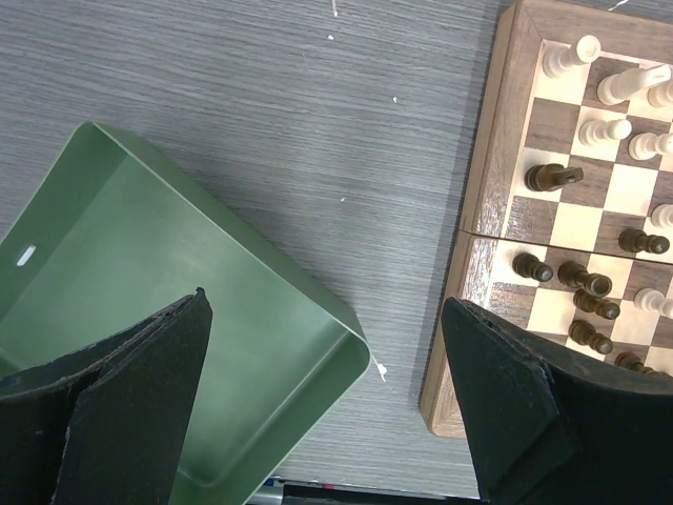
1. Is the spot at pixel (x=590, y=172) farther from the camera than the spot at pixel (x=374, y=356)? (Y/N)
N
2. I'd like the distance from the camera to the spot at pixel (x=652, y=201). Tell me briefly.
10.4 inches.
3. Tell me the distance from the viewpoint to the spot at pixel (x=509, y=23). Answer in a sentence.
It's roughly 9.7 inches from the lens.
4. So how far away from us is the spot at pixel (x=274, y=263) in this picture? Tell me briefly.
9.4 inches, roughly.
